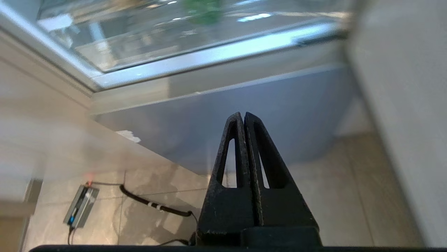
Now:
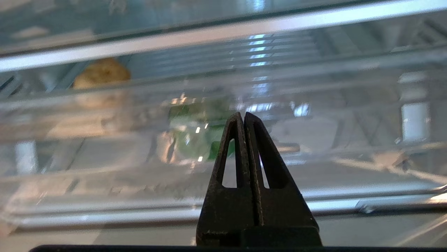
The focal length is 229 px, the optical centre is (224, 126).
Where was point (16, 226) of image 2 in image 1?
[102, 91]
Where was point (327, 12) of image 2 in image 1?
out of view
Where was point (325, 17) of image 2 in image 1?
out of view
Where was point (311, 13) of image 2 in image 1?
out of view
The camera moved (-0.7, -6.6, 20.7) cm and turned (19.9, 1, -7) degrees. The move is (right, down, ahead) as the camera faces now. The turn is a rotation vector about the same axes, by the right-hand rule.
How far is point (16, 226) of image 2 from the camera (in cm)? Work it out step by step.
Match in image 1: (102, 91)
Lens distortion: small
Without the rotation = (102, 91) rotated by (-19.9, -1, 7) degrees = (98, 156)
Shift in x = 98 - 16 = 82 px
Pixels from centre = 98 - 224 = -126 px
Depth = (focal length × move right - pixels from centre × move ahead) / shift = (229 × (-0.7) - (-126) × 20.7) / 82 = (-160.3 - (-2608.2)) / 82 = 2447.9 / 82 = 29.9 cm
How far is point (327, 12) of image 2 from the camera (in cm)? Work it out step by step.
Match in image 1: out of view, so can't triangulate
Estimated depth ≈ 14.0 cm
